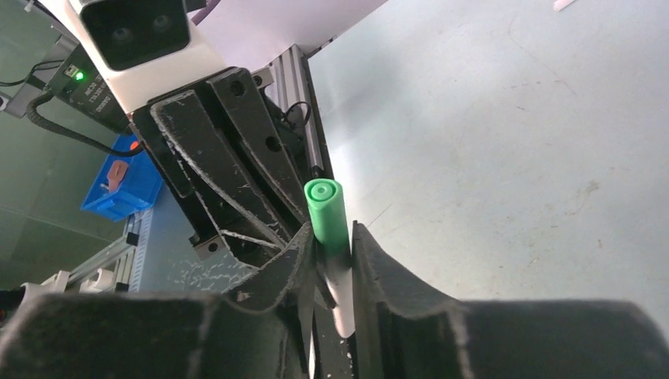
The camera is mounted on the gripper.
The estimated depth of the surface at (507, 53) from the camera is 44.1 cm.
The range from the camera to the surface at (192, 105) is 16.1 cm.
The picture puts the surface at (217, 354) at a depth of 3.2 cm.
